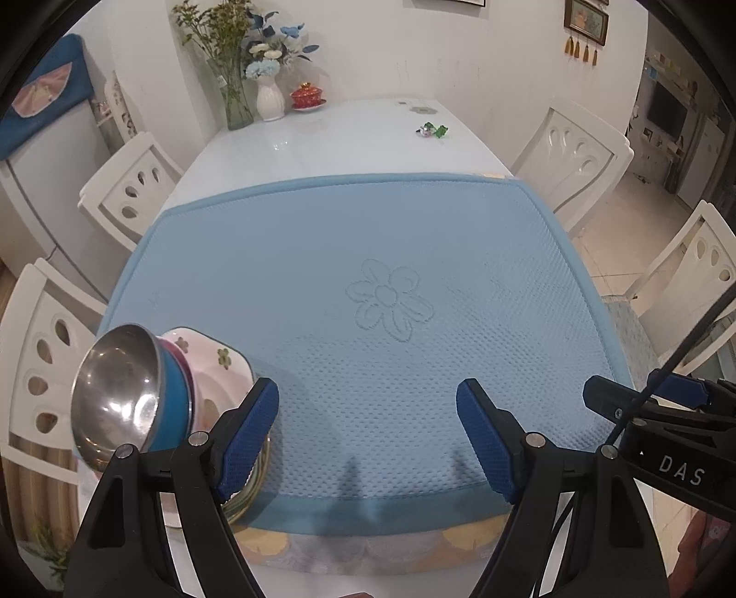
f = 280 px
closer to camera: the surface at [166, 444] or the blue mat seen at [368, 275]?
surface at [166, 444]
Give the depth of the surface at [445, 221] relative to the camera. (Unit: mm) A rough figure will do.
380
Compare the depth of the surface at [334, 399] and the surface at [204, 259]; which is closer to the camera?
surface at [334, 399]
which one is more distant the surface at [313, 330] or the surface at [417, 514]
surface at [313, 330]
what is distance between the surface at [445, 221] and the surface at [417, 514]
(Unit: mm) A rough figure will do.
359
